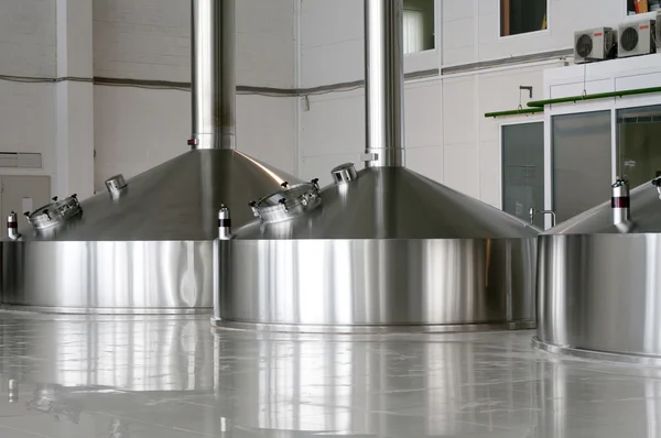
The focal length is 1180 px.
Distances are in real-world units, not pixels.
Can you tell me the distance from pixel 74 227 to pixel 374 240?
389 cm

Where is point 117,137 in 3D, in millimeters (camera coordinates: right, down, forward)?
(-3520, -1355, 19516)

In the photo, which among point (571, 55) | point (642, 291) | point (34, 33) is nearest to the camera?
point (642, 291)

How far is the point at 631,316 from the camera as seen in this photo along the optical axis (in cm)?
722

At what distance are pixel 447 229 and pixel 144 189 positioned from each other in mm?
3975

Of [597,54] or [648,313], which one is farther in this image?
[597,54]

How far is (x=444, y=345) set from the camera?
28.7ft

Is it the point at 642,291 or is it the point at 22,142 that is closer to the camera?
the point at 642,291

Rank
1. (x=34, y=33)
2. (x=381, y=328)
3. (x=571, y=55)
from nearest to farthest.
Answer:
(x=381, y=328) < (x=571, y=55) < (x=34, y=33)

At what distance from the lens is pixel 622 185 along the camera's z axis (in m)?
7.51

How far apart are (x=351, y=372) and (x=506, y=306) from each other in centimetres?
323

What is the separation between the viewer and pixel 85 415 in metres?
5.34

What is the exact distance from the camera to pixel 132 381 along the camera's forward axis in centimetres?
661

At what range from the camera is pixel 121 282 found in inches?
463

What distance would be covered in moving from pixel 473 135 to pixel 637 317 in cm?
1059

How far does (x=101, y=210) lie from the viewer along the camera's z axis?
12234mm

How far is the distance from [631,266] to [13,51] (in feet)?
44.5

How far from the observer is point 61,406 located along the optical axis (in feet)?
18.5

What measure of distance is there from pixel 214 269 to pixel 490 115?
7.37m

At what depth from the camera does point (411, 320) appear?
377 inches

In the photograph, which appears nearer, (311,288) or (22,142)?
(311,288)

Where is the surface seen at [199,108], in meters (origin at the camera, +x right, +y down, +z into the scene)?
(-1.41, -1.20, 12.79)

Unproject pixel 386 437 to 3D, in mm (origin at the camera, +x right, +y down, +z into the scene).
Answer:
(221, 867, 4688)
